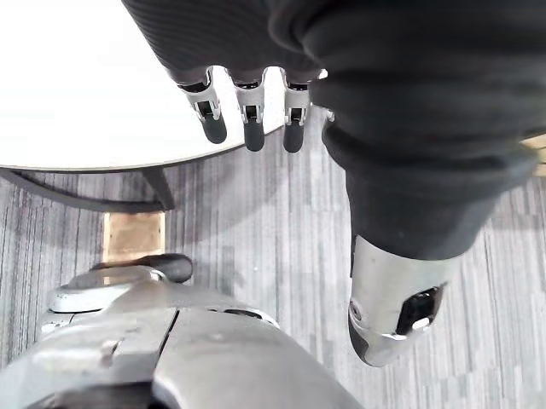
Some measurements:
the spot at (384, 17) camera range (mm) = 39
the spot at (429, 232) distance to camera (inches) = 2.5
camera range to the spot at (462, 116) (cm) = 4.2
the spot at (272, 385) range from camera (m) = 0.125
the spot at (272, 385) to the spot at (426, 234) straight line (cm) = 10.7
